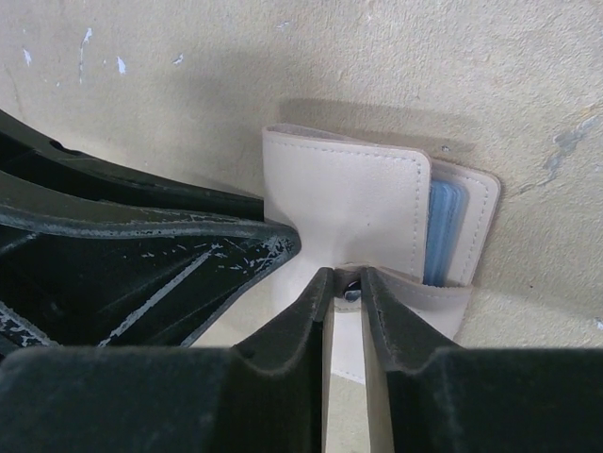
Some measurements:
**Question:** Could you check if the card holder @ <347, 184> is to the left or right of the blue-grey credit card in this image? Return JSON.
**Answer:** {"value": "left"}

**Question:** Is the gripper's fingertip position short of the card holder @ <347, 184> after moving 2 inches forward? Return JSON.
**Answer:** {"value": false}

